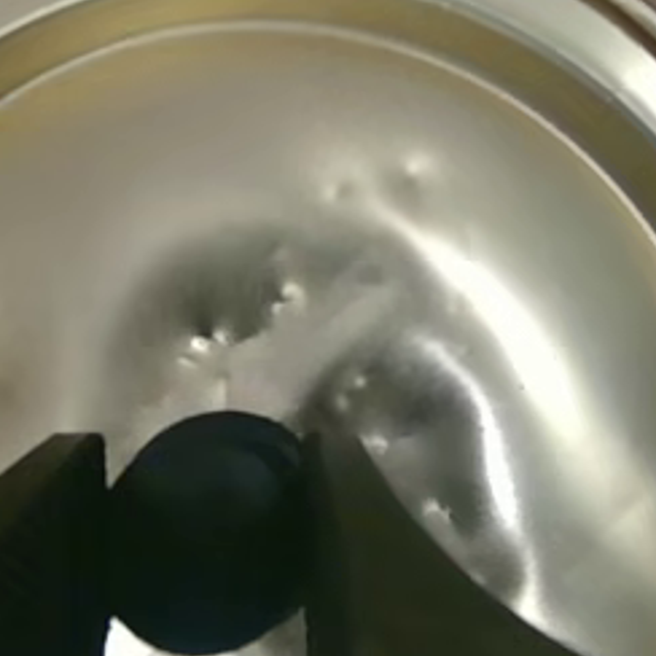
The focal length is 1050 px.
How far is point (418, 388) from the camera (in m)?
0.136
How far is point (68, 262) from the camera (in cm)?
14.6
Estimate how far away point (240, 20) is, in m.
0.149
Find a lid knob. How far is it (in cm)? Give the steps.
Pixel: (208, 528)
Opposite edges: (208, 415), (208, 654)
Size in the image = 654 − 415 = 239 px
Real size ≈ 2.7 cm
Depth = focal length × real size / size in the image = 1050 × 2.7 / 239 = 11.9 cm
